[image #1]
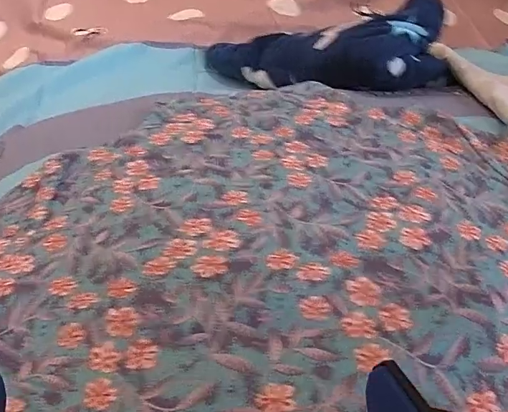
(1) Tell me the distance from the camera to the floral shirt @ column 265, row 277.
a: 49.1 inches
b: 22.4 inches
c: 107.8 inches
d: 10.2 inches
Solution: d
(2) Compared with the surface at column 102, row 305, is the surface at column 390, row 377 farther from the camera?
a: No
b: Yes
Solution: a
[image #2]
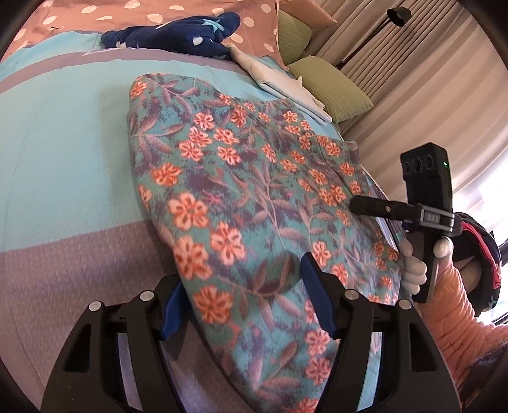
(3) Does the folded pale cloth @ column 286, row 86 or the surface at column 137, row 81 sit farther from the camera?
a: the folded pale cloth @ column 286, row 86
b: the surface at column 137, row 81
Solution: a
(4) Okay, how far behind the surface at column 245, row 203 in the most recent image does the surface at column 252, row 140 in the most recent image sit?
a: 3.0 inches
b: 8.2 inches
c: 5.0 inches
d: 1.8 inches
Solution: d
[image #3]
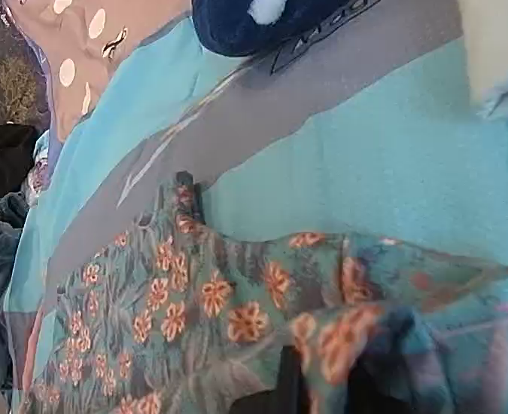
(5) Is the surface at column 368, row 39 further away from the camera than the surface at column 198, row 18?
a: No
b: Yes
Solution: a
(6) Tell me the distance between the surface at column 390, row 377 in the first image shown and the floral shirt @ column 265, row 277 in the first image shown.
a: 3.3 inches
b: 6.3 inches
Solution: b
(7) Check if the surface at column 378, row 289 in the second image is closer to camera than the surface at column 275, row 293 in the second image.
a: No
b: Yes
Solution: a
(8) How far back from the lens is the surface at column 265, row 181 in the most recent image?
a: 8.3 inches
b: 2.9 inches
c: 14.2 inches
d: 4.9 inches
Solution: a
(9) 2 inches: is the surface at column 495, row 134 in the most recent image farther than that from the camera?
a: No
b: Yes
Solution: b
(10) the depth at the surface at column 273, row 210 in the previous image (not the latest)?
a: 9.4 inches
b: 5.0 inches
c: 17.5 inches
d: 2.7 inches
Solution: b
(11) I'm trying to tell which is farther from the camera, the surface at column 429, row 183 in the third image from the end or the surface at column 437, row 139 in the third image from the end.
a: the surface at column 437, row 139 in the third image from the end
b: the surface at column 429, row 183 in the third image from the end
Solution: a
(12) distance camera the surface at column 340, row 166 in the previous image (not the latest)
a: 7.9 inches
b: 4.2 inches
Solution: a
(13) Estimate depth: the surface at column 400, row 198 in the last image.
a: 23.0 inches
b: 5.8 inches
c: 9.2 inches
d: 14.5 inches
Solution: b
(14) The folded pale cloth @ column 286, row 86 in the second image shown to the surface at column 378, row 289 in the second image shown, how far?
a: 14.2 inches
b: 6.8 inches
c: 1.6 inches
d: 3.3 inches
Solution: a
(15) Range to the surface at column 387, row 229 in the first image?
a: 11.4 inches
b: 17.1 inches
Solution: a
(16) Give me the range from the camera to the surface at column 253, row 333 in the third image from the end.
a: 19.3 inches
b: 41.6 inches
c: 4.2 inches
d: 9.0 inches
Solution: d
